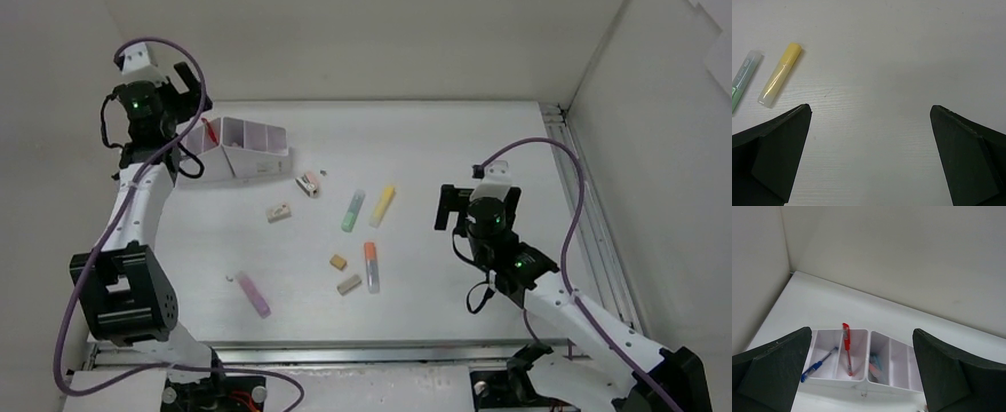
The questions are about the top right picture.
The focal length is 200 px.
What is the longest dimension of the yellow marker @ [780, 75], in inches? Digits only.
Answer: 4.6
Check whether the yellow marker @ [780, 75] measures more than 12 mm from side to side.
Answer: yes
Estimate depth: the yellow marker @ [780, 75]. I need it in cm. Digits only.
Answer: 33.9
